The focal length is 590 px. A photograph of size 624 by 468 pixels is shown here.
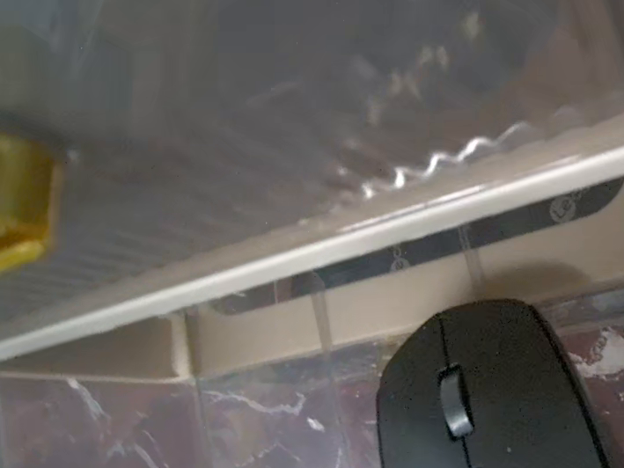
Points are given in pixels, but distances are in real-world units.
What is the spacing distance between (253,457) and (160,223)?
0.245 metres

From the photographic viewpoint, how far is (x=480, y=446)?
127 millimetres

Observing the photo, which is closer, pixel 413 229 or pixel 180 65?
pixel 180 65

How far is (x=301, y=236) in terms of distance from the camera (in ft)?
0.336

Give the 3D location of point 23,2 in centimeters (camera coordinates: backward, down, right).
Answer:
(-6.1, -1.8, -2.3)

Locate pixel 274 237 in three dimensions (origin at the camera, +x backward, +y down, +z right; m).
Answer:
(-0.103, 0.001, -0.005)

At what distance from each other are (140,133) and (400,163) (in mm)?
32

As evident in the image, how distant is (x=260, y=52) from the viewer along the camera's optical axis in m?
0.066

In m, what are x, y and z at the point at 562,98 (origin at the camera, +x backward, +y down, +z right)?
(-0.072, -0.016, 0.032)

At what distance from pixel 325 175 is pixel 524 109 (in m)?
0.029

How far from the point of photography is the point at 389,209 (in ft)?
0.312

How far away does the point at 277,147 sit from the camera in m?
0.081

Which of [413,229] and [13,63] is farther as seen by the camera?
[413,229]

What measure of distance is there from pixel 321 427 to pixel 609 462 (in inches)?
7.74

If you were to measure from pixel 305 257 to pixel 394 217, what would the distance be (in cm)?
1.8

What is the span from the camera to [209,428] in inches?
13.39

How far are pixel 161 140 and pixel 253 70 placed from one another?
0.016 metres

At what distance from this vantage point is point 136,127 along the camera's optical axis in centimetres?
7.7

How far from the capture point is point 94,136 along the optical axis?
0.078 metres

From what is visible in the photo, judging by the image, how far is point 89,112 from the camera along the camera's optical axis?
0.074m
